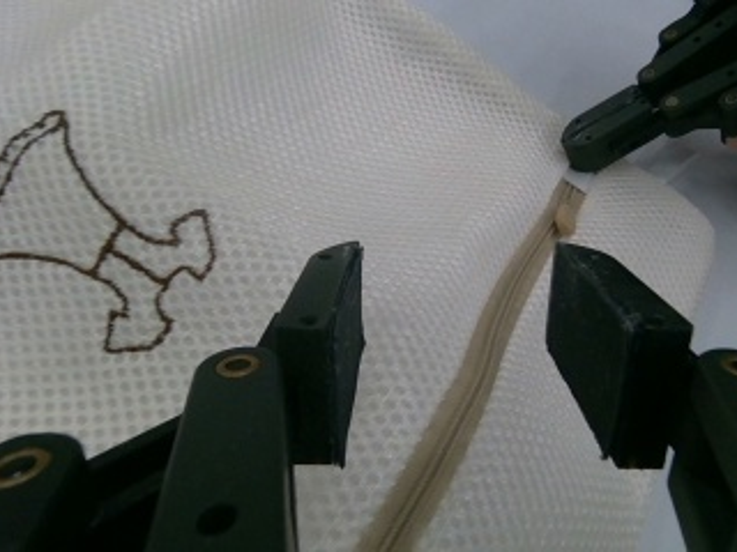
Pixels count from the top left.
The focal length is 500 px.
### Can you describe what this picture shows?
Black robot grippers are positioned over a white mesh item that has a beige zipper and a brown stitched outline on it.

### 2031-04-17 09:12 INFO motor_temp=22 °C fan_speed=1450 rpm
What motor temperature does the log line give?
The log line gives a motor temperature of 22 °C.

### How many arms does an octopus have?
An octopus has eight arms.

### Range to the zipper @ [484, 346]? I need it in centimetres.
I'd say 17.8cm.

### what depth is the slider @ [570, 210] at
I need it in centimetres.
Close to 22.3cm.

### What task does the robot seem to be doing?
It seems to be working the zipper on a white mesh bag.

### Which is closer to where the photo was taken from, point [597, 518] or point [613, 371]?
Should be point [613, 371].

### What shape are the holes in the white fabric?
The holes are small and roughly round.

